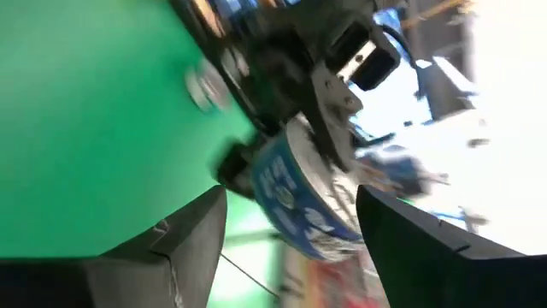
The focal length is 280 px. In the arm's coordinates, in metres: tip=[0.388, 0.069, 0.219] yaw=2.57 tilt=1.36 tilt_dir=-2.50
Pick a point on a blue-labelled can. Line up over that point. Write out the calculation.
Blue-labelled can: at (304, 191)
Going straight down, the gripper lands at: (9, 301)
Gap right in the picture ≈ 0.017 m
Gap up in the picture ≈ 0.017 m
Picture right, in the arm's axes = (cos(yaw), sin(yaw)) = (cos(2.57), sin(2.57)) = (-0.841, 0.541)
Picture up, in the arm's axes = (-sin(yaw), cos(yaw)) = (-0.541, -0.841)
Move = gap right × picture right + gap up × picture up = 0.017 × (-0.841, 0.541) + 0.017 × (-0.541, -0.841) = (-0.023, -0.005) m
Target = tip + move = (0.388, 0.069) + (-0.023, -0.005) = (0.365, 0.064) m
Distance to move = √((-0.023)² + (-0.005)²) = 0.024 m
Lined up already (within 0.02 m)? 0.024 ≥ 0.02, so no
